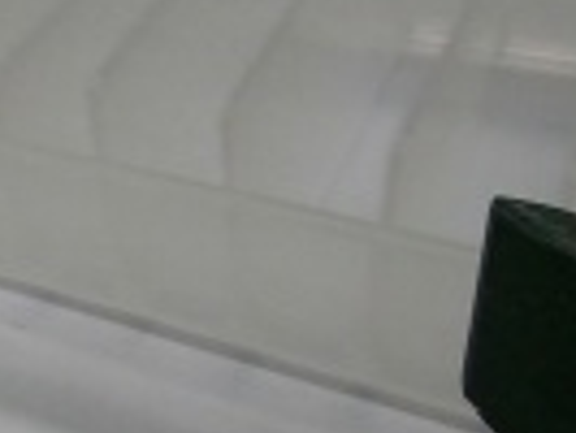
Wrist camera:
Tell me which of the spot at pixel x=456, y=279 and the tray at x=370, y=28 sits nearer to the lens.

The spot at pixel x=456, y=279

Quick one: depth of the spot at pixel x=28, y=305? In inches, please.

8.4 in

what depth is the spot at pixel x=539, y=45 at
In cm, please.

27.4 cm

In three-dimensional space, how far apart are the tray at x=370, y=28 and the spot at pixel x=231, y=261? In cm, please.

10.1 cm

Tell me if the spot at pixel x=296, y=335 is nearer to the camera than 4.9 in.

No

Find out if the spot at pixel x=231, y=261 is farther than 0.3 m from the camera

No

